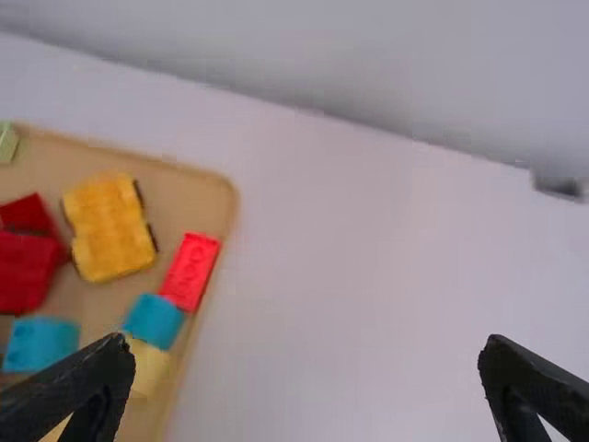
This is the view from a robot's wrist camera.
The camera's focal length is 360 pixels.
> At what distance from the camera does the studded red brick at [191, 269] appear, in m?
0.309 meters
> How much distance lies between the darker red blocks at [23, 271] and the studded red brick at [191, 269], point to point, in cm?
12.3 centimeters
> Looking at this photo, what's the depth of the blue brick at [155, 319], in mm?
269 millimeters
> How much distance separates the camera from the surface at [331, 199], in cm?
38.1 centimeters
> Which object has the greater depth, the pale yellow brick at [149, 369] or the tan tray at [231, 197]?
The tan tray
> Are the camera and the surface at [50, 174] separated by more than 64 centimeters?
Nope
